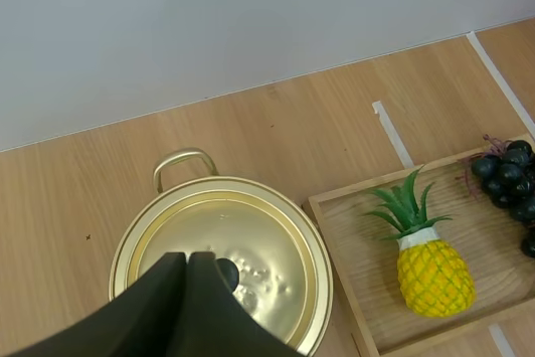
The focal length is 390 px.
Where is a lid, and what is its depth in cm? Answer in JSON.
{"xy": [234, 218], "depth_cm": 32.3}
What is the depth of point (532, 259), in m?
0.387
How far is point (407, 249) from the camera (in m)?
0.344
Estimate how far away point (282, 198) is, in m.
0.326
